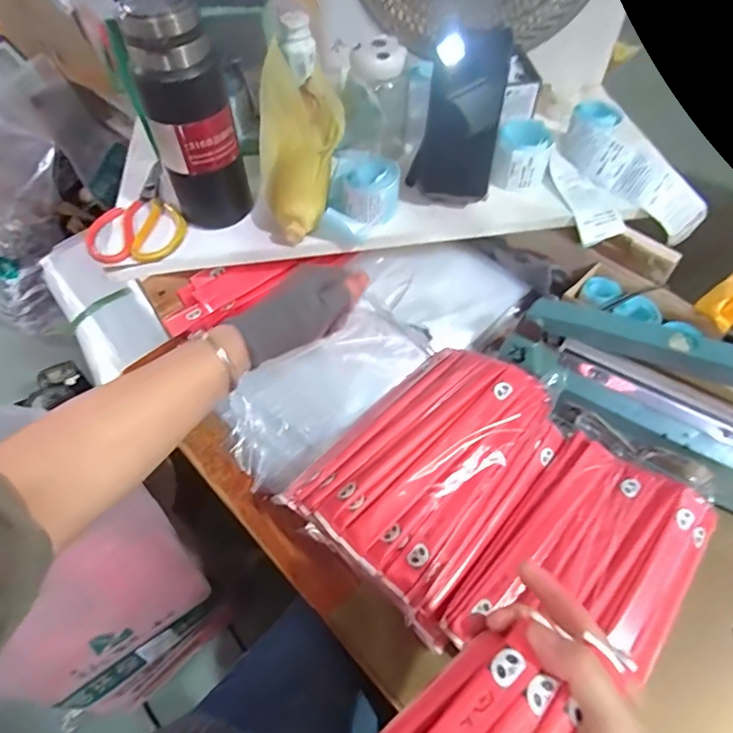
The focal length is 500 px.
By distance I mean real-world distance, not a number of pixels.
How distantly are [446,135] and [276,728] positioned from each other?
2.030 feet

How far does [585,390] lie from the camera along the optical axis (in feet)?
1.691

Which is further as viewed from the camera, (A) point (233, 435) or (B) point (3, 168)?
(B) point (3, 168)

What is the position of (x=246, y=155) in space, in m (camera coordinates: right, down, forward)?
(-0.159, -0.279, 0.660)

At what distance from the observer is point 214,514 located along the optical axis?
0.899m

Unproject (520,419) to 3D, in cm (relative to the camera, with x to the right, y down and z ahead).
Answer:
(14.5, 5.0, 46.9)

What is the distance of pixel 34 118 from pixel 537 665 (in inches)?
50.11

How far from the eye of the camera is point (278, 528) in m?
0.495

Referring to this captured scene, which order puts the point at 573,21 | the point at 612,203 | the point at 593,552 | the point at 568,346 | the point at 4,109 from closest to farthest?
1. the point at 593,552
2. the point at 568,346
3. the point at 612,203
4. the point at 573,21
5. the point at 4,109

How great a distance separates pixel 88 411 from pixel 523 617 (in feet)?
1.013

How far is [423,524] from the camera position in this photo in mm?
425

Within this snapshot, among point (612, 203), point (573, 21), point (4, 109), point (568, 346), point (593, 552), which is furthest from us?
point (4, 109)

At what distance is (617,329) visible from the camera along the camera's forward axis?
0.472 metres

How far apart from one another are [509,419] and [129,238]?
0.455 meters

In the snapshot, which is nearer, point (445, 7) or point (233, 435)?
point (233, 435)

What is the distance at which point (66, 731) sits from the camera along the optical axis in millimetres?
826

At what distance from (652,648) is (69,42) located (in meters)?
1.584

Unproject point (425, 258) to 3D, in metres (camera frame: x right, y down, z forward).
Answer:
(0.074, -0.136, 0.630)

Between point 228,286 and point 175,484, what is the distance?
491 millimetres

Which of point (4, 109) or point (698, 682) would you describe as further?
point (4, 109)

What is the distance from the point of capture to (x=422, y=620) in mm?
425

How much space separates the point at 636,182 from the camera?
0.582 metres

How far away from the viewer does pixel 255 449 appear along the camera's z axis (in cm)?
54.1
